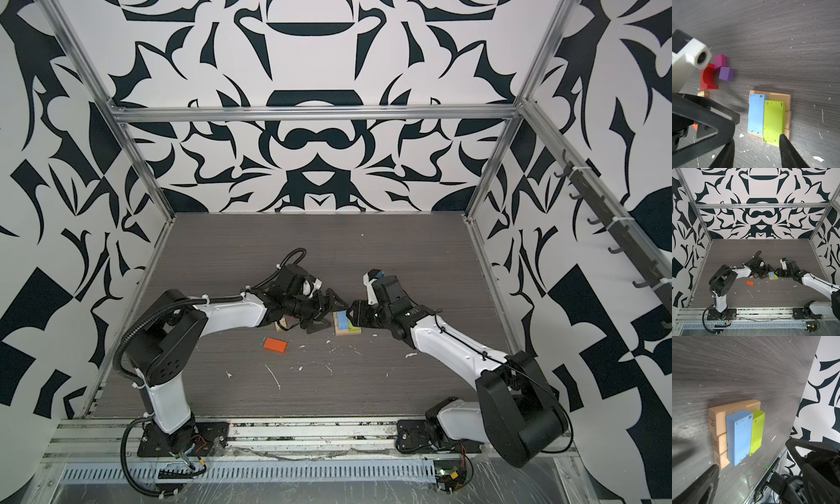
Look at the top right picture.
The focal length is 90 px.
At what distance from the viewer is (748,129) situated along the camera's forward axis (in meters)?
0.16

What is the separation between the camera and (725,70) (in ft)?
0.71

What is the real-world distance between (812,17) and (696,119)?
20.7cm

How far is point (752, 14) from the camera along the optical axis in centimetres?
21.6

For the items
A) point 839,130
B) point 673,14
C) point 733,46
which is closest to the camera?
point 839,130

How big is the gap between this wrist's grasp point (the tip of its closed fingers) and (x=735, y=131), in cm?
13.0

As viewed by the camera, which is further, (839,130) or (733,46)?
(733,46)

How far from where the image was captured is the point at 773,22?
0.619 feet

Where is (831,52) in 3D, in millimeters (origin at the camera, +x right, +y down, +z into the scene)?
(111, -44, 136)

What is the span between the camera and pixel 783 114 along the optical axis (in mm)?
138

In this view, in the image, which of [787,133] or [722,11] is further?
[722,11]

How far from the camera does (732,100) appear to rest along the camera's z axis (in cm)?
21.9

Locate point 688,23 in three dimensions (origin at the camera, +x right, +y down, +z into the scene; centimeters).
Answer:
(-25.9, -21.8, 36.7)

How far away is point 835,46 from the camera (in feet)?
0.44

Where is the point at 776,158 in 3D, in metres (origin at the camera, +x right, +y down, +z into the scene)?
(0.035, 0.119, 0.160)

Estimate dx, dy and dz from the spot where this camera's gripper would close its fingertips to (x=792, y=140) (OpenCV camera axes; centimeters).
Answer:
(5.9, 3.6, 5.7)

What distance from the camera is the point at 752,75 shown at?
199 millimetres

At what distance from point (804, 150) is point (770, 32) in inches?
7.96

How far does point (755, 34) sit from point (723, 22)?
12.3cm

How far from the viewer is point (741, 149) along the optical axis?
0.641ft

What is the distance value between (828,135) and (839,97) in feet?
0.17

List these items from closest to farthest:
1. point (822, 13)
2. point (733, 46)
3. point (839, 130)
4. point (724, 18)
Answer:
point (839, 130), point (822, 13), point (733, 46), point (724, 18)

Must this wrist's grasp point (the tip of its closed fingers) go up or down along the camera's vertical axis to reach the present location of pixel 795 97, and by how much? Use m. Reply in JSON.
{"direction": "up", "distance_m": 0.029}

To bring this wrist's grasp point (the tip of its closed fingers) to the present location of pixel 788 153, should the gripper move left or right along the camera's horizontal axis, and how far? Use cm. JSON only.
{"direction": "right", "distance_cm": 2.3}

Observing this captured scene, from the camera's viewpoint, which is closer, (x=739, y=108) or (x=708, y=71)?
(x=739, y=108)

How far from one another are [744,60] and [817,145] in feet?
0.64

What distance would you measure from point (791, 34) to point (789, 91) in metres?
0.10
